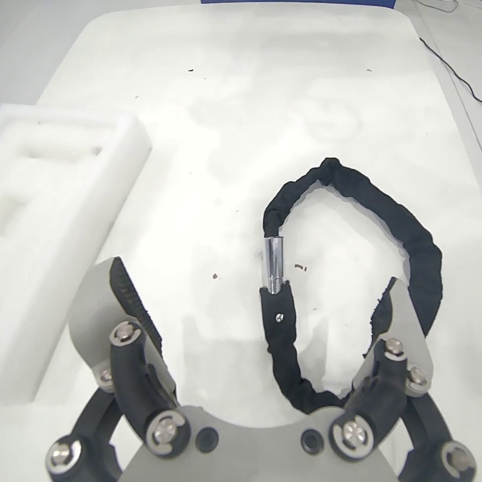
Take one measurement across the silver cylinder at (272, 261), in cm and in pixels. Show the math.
Physical size ≈ 4.7 cm
Endpoints: (272, 236), (274, 293)
Apparent size = √((274 - 272)² + (293 - 236)²) = 57 px
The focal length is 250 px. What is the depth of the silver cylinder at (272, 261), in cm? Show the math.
Depth = focal length × physical size / apparent size = 250 × 4.7 / 57 = 20.6 cm
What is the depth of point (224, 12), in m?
0.414
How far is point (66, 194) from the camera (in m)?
0.241
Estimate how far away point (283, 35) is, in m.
0.384
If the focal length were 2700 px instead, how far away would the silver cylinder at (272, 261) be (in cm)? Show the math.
Depth = focal length × physical size / apparent size = 2700 × 4.7 / 57 = 222.6 cm
